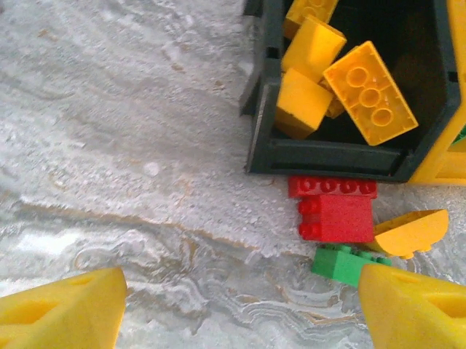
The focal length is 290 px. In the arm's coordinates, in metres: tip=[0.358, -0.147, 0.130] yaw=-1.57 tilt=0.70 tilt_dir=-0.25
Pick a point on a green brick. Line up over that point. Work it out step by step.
Green brick: at (338, 263)
Where the gripper would land: (208, 261)
Error right in the picture: about 0.083 m
Error up in the picture: about -0.001 m
Picture right, in the arm's axes = (cos(yaw), sin(yaw)) = (cos(-1.57), sin(-1.57)) = (0.001, -1.000)
Picture up, in the arm's axes = (-sin(yaw), cos(yaw)) = (1.000, 0.001)
Move = error right * picture right + error up * picture up = 0.083 * (0.001, -1.000) + (-0.001) * (1.000, 0.001) = (-0.001, -0.083) m
New position = tip + move = (0.358, -0.147) + (-0.001, -0.083) = (0.357, -0.230) m
Distance to move = sqrt((-0.001)^2 + (-0.083)^2) = 0.083 m
Lined up to begin with (within 0.02 m)? 0.083 >= 0.02, so no
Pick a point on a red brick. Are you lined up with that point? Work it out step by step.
Red brick: at (335, 211)
Where the gripper would land: (208, 261)
Error right in the picture: about 0.082 m
Error up in the picture: about 0.033 m
Picture right, in the arm's axes = (cos(yaw), sin(yaw)) = (cos(-1.57), sin(-1.57)) = (0.001, -1.000)
Picture up, in the arm's axes = (-sin(yaw), cos(yaw)) = (1.000, 0.001)
Move = error right * picture right + error up * picture up = 0.082 * (0.001, -1.000) + 0.033 * (1.000, 0.001) = (0.033, -0.082) m
New position = tip + move = (0.358, -0.147) + (0.033, -0.082) = (0.391, -0.229) m
Distance to move = sqrt(0.033^2 + (-0.082)^2) = 0.088 m
Lined up (within 0.02 m)? 0.088 >= 0.02, so no
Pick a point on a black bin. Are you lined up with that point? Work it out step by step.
Black bin: at (328, 156)
Where the gripper would land: (208, 261)
Error right in the picture: about 0.073 m
Error up in the picture: about 0.067 m
Picture right, in the arm's axes = (cos(yaw), sin(yaw)) = (cos(-1.57), sin(-1.57)) = (0.001, -1.000)
Picture up, in the arm's axes = (-sin(yaw), cos(yaw)) = (1.000, 0.001)
Move = error right * picture right + error up * picture up = 0.073 * (0.001, -1.000) + 0.067 * (1.000, 0.001) = (0.067, -0.073) m
New position = tip + move = (0.358, -0.147) + (0.067, -0.073) = (0.425, -0.220) m
Distance to move = sqrt(0.067^2 + (-0.073)^2) = 0.099 m
Lined up (within 0.02 m)? 0.099 >= 0.02, so no
